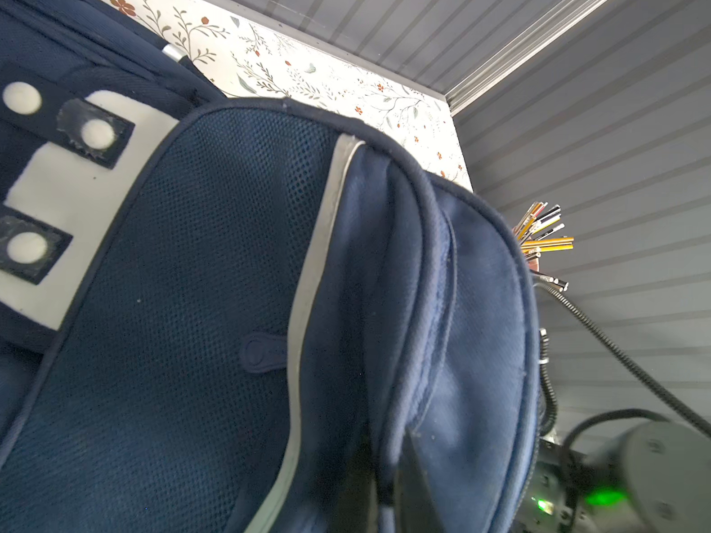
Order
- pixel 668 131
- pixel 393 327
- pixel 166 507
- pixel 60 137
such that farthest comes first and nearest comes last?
pixel 668 131 > pixel 60 137 > pixel 166 507 > pixel 393 327

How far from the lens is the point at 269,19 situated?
45.1 cm

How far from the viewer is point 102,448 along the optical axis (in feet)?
0.39

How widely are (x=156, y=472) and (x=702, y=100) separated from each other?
759 mm

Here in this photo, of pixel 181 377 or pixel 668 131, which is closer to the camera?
pixel 181 377

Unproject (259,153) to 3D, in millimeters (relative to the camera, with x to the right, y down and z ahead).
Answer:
(-34, -39, 114)

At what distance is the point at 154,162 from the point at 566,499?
0.30m

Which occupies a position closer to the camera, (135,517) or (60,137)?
(135,517)

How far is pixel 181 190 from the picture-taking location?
0.421 ft

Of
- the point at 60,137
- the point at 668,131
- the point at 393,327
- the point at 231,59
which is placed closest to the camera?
the point at 393,327

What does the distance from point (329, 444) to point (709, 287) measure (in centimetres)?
69.0

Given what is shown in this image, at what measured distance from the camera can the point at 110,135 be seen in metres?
0.15

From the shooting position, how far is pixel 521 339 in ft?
0.27

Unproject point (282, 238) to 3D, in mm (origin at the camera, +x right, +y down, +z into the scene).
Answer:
(-25, -9, 108)

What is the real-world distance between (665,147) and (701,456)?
21.80 inches

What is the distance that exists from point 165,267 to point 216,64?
343 mm

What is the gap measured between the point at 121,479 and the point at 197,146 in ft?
0.38

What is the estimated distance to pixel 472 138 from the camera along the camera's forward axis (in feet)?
2.40

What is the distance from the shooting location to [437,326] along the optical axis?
82mm

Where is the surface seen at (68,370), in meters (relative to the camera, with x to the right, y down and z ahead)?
(-0.113, 0.038, 0.131)

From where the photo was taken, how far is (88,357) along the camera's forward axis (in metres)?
0.13

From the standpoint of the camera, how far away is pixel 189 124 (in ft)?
0.42

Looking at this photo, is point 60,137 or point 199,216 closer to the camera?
point 199,216
